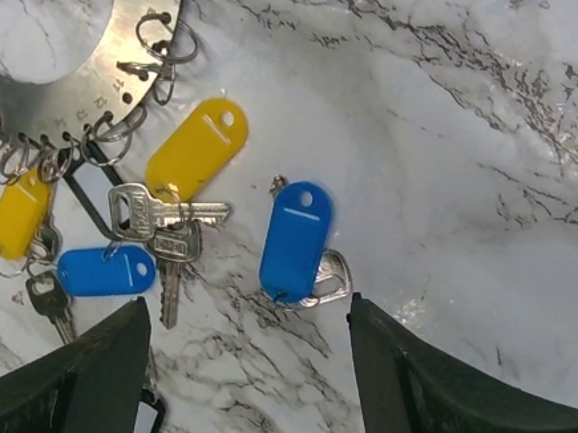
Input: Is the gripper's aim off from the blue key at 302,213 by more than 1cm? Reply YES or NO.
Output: YES.
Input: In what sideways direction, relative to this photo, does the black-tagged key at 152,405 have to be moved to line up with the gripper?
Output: Right.
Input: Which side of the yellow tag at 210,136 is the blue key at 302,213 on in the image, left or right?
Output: Right.
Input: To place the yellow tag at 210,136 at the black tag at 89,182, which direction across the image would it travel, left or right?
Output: Left.
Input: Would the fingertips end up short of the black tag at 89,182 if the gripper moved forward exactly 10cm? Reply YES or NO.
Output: NO.
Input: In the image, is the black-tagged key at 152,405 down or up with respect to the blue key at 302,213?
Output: Down.
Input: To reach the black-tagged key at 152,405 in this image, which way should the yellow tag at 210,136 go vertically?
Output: Down.
